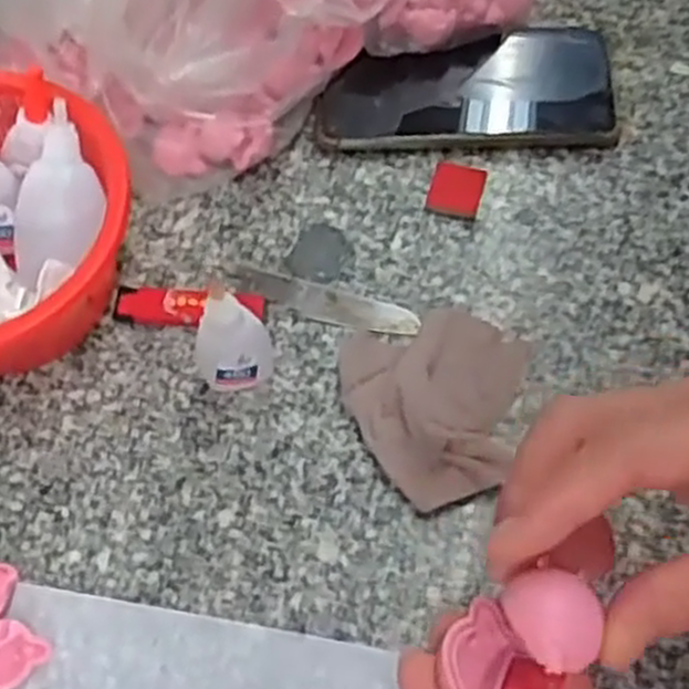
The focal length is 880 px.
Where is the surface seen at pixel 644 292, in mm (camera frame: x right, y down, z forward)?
(150, -25, 450)

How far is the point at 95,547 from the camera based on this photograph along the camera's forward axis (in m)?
0.394

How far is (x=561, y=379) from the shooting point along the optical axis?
428 mm

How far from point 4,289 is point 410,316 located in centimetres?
20.0

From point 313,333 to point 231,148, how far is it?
11.3 cm

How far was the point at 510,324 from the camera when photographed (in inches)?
17.40

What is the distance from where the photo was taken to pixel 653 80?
513 mm

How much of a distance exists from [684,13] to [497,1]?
4.79 inches

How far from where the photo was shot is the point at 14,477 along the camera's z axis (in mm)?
410

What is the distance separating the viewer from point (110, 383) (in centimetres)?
43.2

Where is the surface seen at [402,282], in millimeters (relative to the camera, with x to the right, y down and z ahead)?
(29, -31, 455)

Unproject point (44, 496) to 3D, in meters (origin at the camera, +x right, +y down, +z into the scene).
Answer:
(-0.140, 0.071, 0.406)

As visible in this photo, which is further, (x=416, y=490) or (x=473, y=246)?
(x=473, y=246)

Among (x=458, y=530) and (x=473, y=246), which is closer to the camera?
(x=458, y=530)

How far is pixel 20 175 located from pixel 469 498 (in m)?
0.267

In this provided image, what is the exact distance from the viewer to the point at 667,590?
0.226m

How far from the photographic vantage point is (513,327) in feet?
1.449

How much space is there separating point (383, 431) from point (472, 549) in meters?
0.066

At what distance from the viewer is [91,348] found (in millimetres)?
441

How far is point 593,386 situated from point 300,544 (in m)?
0.160
